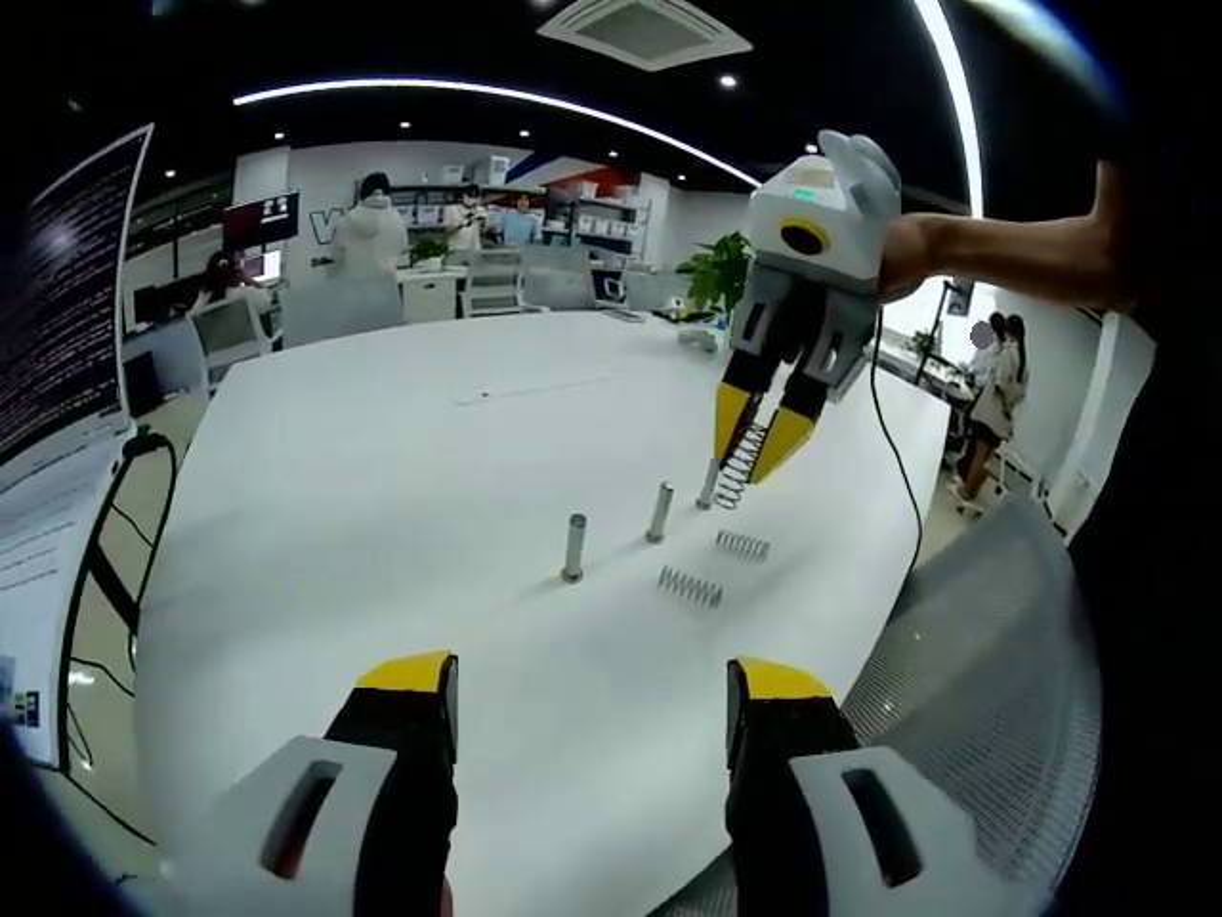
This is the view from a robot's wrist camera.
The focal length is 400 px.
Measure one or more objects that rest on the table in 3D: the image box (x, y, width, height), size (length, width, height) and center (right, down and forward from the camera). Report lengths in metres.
- metal cylindrical pin: [561, 514, 25, 69]; [0.012, 0.006, 0.058]; [-0.026, 0.070, 0.287] m

